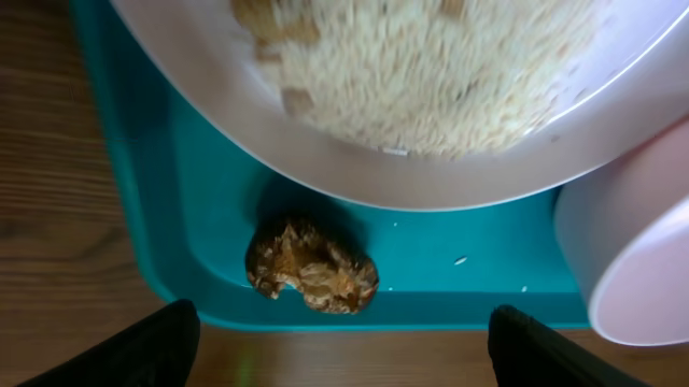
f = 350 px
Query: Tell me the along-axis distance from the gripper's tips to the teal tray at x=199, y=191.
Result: 55 mm along the approach axis.
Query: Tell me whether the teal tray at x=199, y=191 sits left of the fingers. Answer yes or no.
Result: Yes
